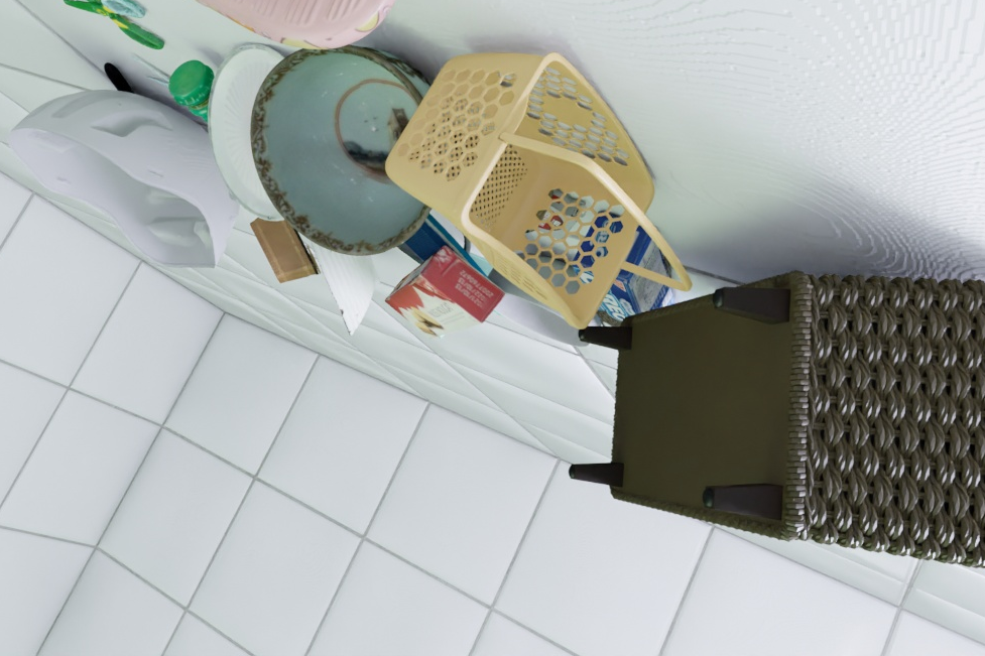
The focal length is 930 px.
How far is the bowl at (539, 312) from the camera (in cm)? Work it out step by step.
Endpoints: (487, 276), (584, 345)
Real span ≈ 12.8 cm
Span in pixels = √((584 - 487)² + (345 - 276)²) = 119 px
Distance from the camera = focal length × real span / span in pixels = 930 × 12.8 / 119 = 100.0 cm
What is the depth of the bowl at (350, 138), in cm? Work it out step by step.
Endpoints: (346, 46), (346, 254)
Real span ≈ 16.2 cm
Span in pixels = 254 - 46 = 208 px
Distance from the camera = focal length × real span / span in pixels = 930 × 16.2 / 208 = 72.4 cm
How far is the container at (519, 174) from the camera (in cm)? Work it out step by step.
Endpoints: (438, 72), (689, 290)
Real span ≈ 22.3 cm
Span in pixels = √((689 - 438)² + (290 - 72)²) = 332 px
Distance from the camera = focal length × real span / span in pixels = 930 × 22.3 / 332 = 62.5 cm
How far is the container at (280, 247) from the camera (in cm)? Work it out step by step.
Endpoints: (261, 218), (292, 280)
Real span ≈ 9.9 cm
Span in pixels = √((292 - 261)² + (280 - 218)²) = 69 px
Distance from the camera = focal length × real span / span in pixels = 930 × 9.9 / 69 = 133.4 cm
